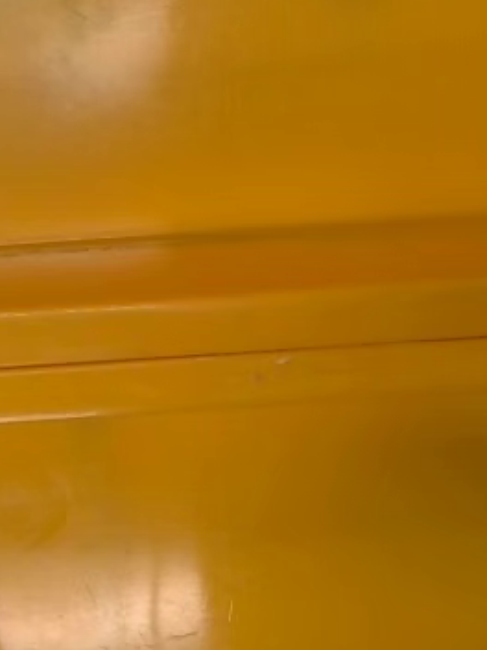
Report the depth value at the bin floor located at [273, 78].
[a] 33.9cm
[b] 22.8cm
b
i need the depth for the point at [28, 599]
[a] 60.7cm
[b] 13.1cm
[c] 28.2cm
c
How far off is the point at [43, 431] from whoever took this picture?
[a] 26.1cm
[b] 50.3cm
a
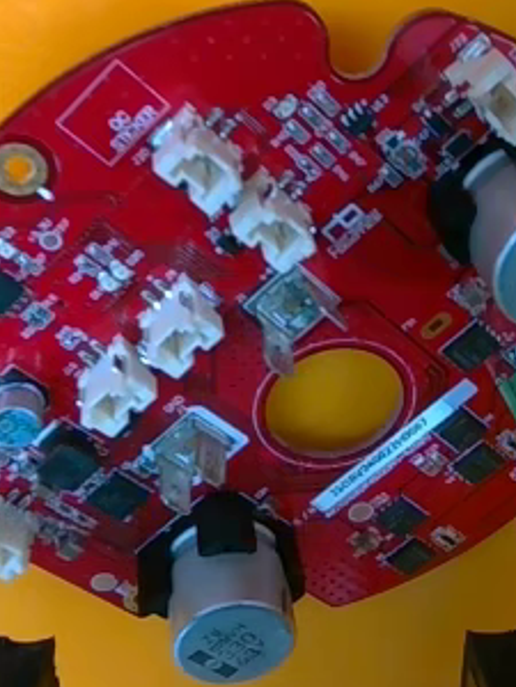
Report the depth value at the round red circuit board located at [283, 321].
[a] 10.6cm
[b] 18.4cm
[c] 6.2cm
a
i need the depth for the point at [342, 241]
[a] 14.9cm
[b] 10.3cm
b
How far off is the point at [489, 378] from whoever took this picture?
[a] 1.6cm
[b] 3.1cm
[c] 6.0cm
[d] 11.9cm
d
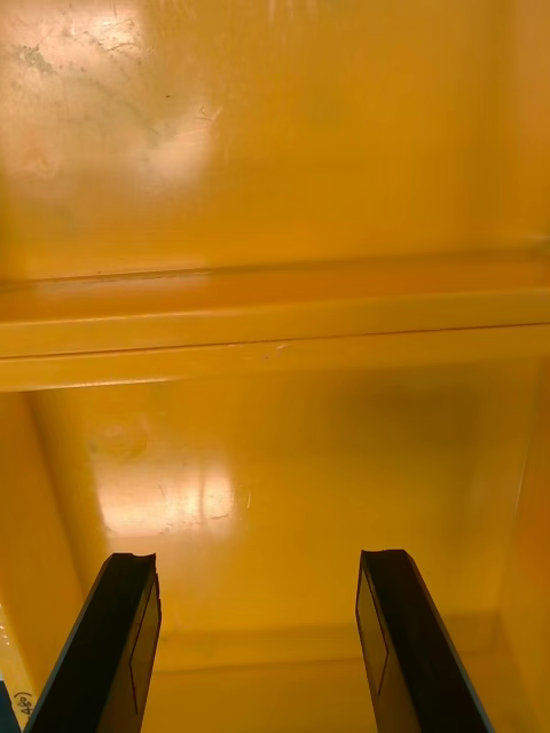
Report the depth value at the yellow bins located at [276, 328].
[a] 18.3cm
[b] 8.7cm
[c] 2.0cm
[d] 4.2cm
a
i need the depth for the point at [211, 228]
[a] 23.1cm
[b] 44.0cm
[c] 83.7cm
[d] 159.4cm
a
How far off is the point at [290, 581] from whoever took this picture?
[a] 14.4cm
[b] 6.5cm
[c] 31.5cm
c
